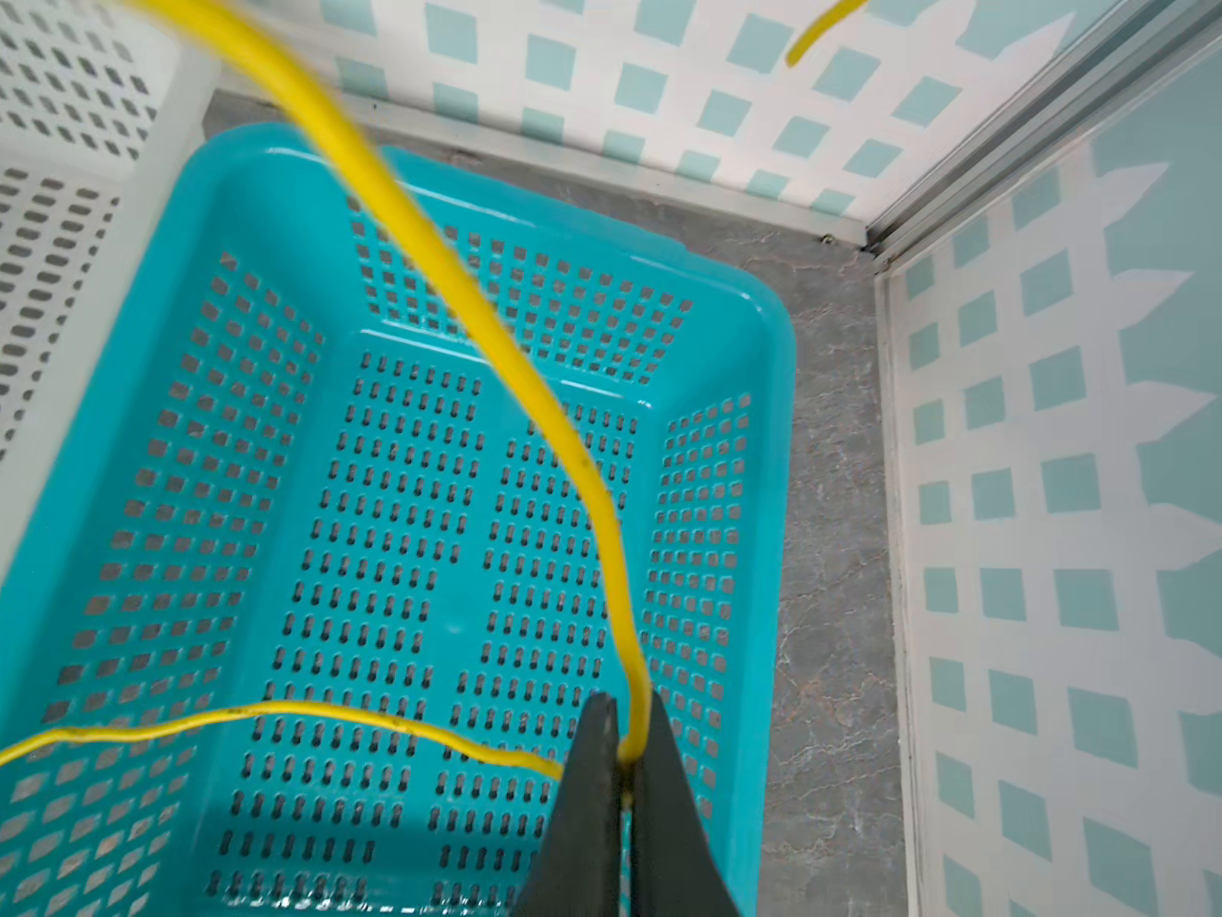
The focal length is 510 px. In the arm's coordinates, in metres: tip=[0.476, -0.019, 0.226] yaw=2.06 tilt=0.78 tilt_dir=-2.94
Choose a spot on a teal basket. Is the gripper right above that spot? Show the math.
Teal basket: at (759, 334)
Going straight down, the gripper lands at: (528, 645)
Offset right in the image ≈ 0.097 m
Offset up in the image ≈ 0.142 m
Image right, in the arm's axes = (cos(yaw), sin(yaw)) = (cos(2.06), sin(2.06)) = (-0.470, 0.883)
Image up, in the arm's axes = (-sin(yaw), cos(yaw)) = (-0.883, -0.470)
Move = offset right * image right + offset up * image up = 0.097 * (-0.470, 0.883) + 0.142 * (-0.883, -0.470) = (-0.171, 0.019) m
Goal = tip + move = (0.476, -0.019) + (-0.171, 0.019) = (0.305, 0.000) m
Distance to move = sqrt((-0.171)^2 + 0.019^2) = 0.172 m
Lined up (within 0.02 m)? 0.172 >= 0.02, so no
